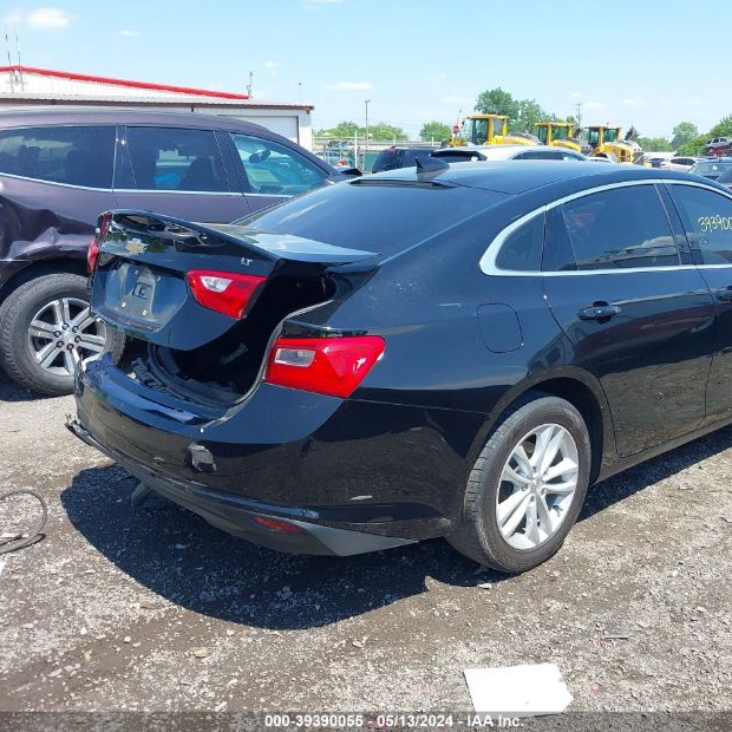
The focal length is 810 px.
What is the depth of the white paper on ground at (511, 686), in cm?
274.4
